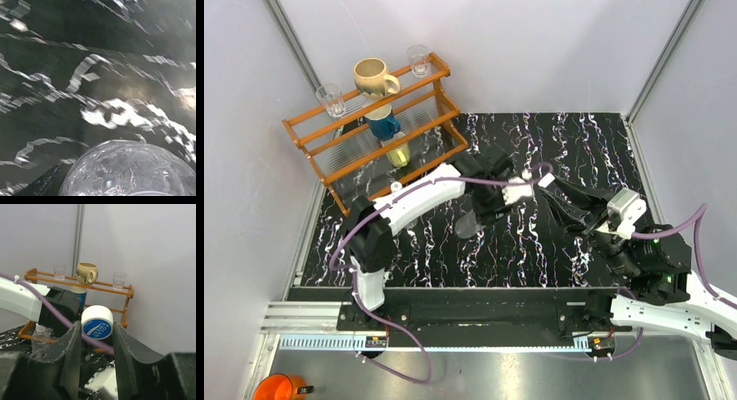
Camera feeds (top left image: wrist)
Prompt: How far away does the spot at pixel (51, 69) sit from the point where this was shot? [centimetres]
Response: Approximately 26.2 cm.

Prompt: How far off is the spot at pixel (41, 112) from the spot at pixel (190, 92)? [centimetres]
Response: Approximately 12.7 cm.

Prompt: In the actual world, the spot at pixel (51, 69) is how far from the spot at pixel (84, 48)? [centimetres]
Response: Approximately 3.2 cm.

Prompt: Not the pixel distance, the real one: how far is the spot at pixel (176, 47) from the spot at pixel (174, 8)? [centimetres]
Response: Approximately 2.9 cm.

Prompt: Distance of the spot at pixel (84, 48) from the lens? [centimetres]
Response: Approximately 25.3 cm.

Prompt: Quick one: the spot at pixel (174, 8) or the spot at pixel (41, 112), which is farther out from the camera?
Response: The spot at pixel (41, 112).

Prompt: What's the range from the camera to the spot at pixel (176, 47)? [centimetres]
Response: Approximately 24.4 cm.

